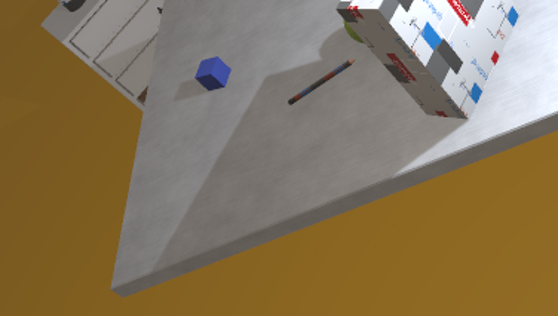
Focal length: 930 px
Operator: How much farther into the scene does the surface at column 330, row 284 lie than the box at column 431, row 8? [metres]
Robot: Approximately 1.37m
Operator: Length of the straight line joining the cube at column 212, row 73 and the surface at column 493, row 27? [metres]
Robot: Approximately 0.48m
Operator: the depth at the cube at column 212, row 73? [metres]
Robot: Approximately 1.41m
